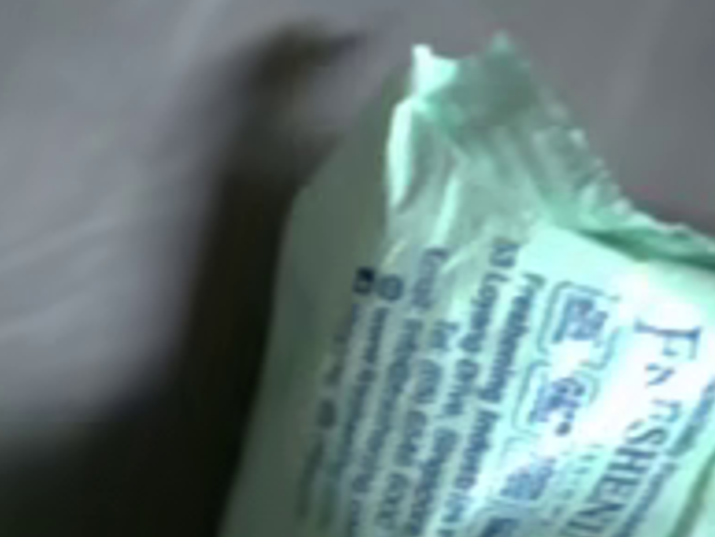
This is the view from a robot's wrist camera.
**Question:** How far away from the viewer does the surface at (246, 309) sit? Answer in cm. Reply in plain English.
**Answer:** Roughly 9.7 centimetres from the viewpoint.

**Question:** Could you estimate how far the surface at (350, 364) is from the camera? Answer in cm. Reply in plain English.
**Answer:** 7.8 centimetres.

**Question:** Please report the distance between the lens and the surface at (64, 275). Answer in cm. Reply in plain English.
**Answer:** 9.1 centimetres from the camera.

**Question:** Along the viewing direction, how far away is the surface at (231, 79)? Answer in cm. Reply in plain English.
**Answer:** Its depth is about 9.5 centimetres.

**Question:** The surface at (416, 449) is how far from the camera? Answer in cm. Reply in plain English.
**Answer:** The surface at (416, 449) sits about 7.8 centimetres away.

